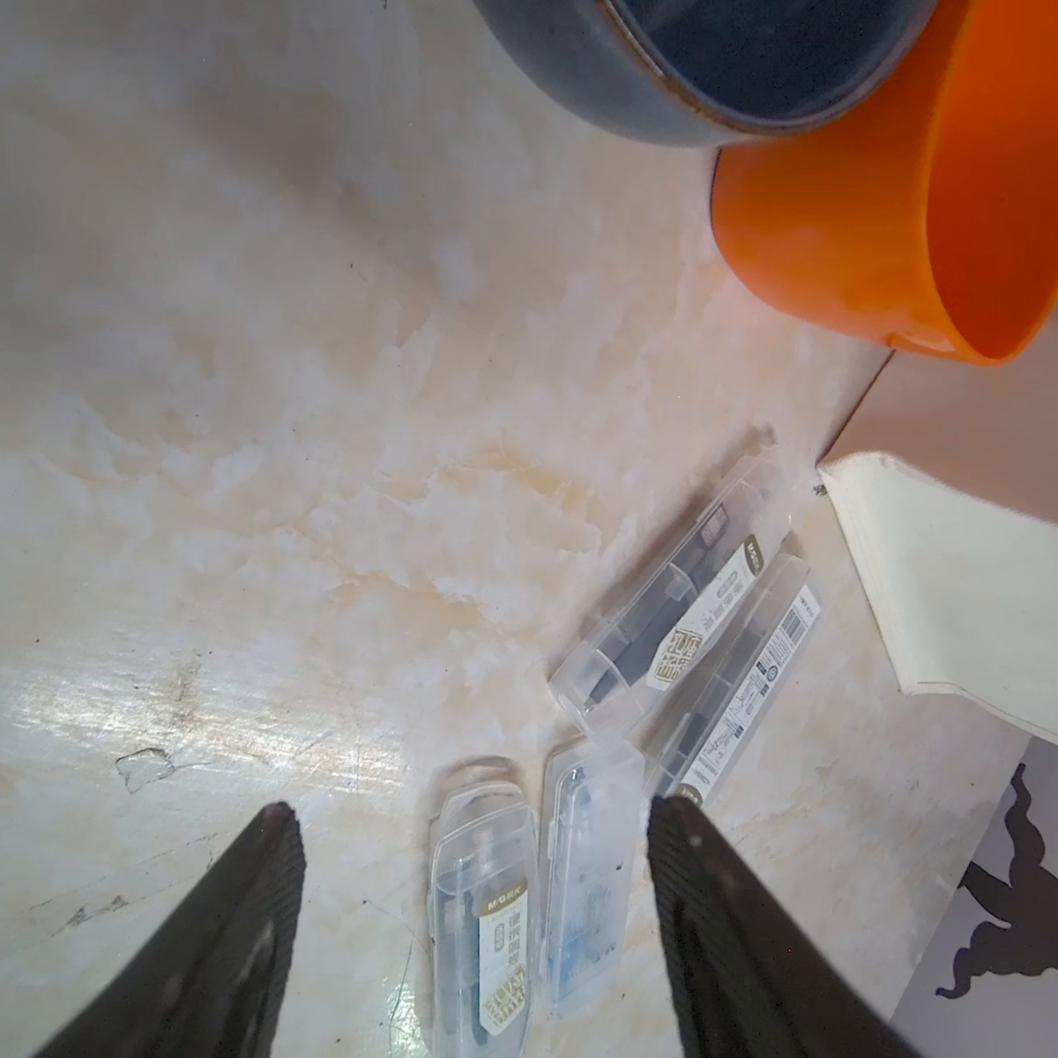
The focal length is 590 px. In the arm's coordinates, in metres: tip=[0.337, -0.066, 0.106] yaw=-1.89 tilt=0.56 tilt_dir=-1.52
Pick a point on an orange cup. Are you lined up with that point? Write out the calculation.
Orange cup: pixel (905, 226)
Going straight down, the gripper lands at: (306, 614)
Offset right in the image: about 0.137 m
Offset up in the image: about 0.098 m
Image right, in the arm's axes = (cos(yaw), sin(yaw)) = (cos(-1.89), sin(-1.89)) = (-0.314, -0.949)
Image up, in the arm's axes = (-sin(yaw), cos(yaw)) = (0.949, -0.314)
Move = offset right * image right + offset up * image up = 0.137 * (-0.314, -0.949) + 0.098 * (0.949, -0.314) = (0.050, -0.161) m
Target = tip + move = (0.337, -0.066) + (0.050, -0.161) = (0.387, -0.227) m
Length of the move = sqrt(0.050^2 + (-0.161)^2) = 0.169 m
Lined up (within 0.02 m)? 0.169 >= 0.02, so no
